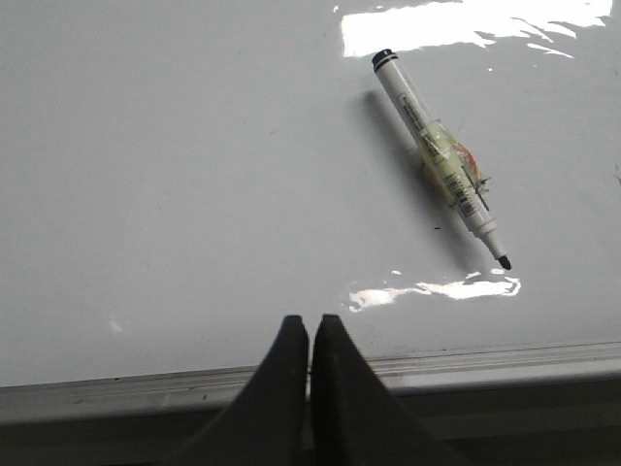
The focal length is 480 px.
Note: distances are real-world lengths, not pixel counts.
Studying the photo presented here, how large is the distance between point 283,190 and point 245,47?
0.097 m

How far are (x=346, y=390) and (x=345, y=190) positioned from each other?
203 mm

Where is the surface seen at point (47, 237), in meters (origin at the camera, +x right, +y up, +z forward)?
(-0.149, -0.013, 0.272)

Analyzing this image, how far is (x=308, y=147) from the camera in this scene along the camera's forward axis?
0.933 feet

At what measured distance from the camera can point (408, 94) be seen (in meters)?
0.264

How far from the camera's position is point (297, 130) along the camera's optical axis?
0.287 m

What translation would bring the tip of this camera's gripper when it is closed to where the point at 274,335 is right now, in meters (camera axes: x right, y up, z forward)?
(-0.020, -0.033, 0.143)

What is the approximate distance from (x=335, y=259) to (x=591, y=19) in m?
0.222

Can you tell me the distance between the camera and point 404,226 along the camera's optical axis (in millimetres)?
273

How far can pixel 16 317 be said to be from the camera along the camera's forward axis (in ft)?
0.859

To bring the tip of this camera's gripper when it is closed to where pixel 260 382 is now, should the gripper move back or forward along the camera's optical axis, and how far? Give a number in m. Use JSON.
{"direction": "back", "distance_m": 0.035}

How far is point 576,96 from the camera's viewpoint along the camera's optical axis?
28.9cm

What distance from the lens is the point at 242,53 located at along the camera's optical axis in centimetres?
30.0

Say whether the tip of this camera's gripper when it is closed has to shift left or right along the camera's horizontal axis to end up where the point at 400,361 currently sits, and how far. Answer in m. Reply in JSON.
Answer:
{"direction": "right", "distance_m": 0.048}

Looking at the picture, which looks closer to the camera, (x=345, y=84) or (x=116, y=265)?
(x=116, y=265)

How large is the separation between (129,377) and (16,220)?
111 millimetres

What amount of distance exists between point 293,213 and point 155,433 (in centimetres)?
13.8

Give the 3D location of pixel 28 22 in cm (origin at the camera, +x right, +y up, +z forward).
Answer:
(-17.9, 12.1, 30.6)

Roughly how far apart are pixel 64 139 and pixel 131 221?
6.7 centimetres

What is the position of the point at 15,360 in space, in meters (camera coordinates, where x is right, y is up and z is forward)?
(-0.157, -0.078, 0.256)

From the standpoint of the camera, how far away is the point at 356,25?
11.98 inches

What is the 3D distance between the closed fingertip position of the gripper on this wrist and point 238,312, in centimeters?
15.2

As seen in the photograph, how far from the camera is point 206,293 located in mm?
264

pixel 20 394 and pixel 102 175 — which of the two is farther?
pixel 102 175
